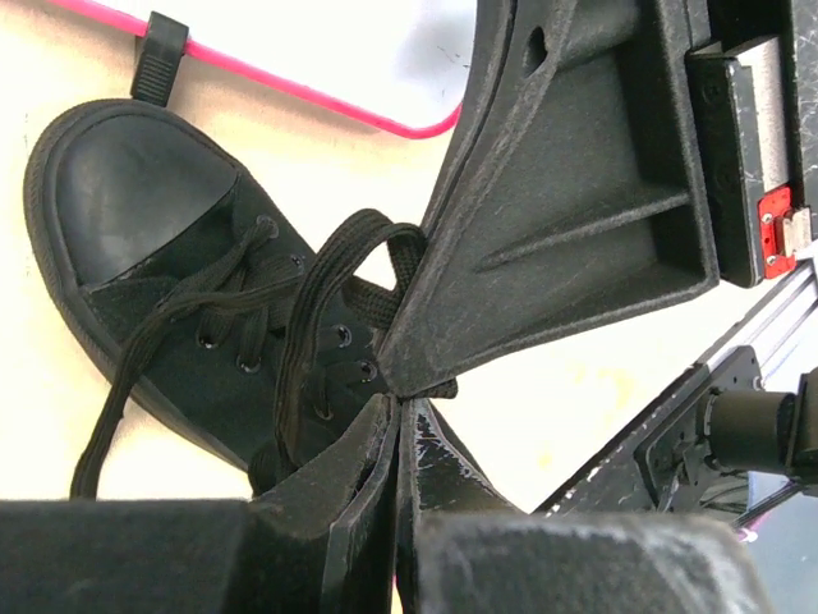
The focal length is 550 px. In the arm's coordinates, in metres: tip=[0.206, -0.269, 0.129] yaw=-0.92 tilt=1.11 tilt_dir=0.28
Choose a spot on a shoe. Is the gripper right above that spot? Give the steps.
Shoe: pixel (171, 252)
Where the gripper would land: (305, 403)
Gap right in the picture ≈ -0.046 m
Gap up in the picture ≈ 0.052 m
Picture right, in the arm's axes = (cos(yaw), sin(yaw)) = (cos(-0.92), sin(-0.92)) = (0.606, -0.796)
Picture up, in the arm's axes = (-sin(yaw), cos(yaw)) = (0.796, 0.606)
Move = gap right · picture right + gap up · picture up = -0.046 · (0.606, -0.796) + 0.052 · (0.796, 0.606) = (0.014, 0.068) m
Goal = tip + move = (0.206, -0.269) + (0.014, 0.068) = (0.220, -0.201) m
Distance to move = √(0.014² + 0.068²) = 0.069 m
Lined up (within 0.02 m)? 0.069 ≥ 0.02, so no
